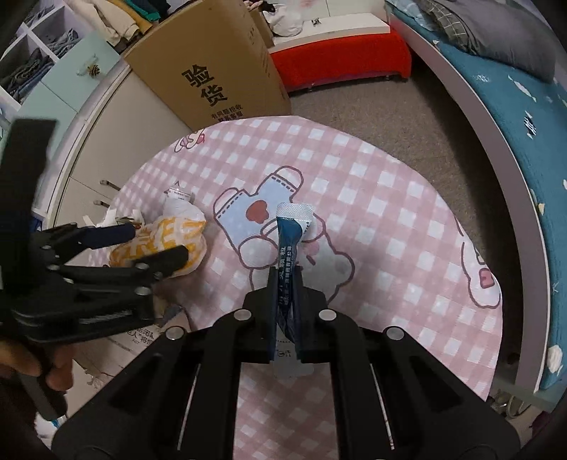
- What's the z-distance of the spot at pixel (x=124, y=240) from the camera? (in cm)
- The depth is 16.9 centimetres.
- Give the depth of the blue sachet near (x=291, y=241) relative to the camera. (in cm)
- 12.8 centimetres from the camera.
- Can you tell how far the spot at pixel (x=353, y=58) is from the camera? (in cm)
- I'd estimate 89.9 centimetres.
